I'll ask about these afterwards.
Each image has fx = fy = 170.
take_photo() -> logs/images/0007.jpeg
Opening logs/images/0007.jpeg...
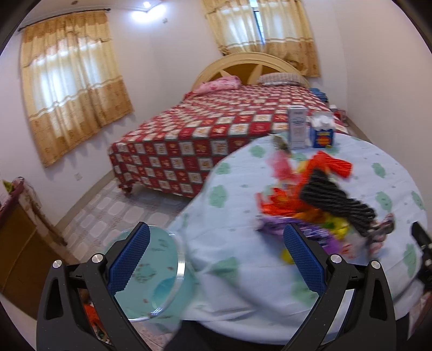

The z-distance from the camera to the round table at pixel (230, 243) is 0.25 meters.
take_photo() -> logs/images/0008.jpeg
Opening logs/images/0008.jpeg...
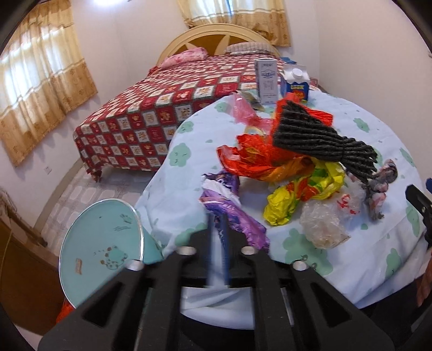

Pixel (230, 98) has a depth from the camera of 0.46 meters.
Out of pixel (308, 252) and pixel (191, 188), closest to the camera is pixel (308, 252).
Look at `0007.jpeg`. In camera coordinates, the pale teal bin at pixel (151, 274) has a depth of 0.40 meters.
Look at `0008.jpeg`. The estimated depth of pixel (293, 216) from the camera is 0.17 meters.
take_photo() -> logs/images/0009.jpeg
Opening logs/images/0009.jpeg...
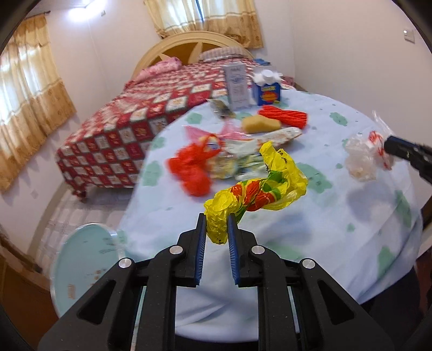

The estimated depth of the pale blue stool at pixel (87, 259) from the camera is 0.25 meters.
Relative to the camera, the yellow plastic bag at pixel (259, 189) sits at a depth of 0.13 meters.
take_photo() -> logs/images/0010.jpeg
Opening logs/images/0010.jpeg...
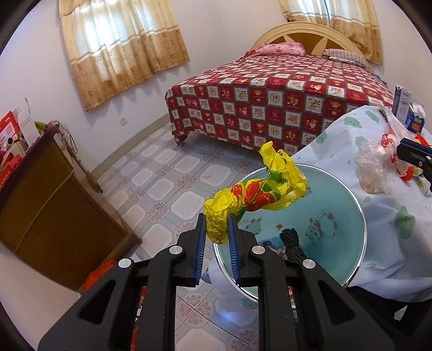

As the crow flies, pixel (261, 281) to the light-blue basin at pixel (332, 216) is 0.26 meters.
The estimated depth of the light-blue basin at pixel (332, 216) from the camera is 0.24 meters.
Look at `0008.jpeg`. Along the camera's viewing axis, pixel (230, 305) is 0.16 meters out.
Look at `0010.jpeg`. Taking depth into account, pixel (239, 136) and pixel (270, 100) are 0.35 meters apart.
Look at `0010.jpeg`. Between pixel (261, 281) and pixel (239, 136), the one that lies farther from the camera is pixel (239, 136).
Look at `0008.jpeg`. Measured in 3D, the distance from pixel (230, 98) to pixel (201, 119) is 0.14 meters.
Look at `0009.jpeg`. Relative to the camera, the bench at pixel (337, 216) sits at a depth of 0.16 meters.
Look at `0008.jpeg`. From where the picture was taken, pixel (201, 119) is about 0.38 meters away.
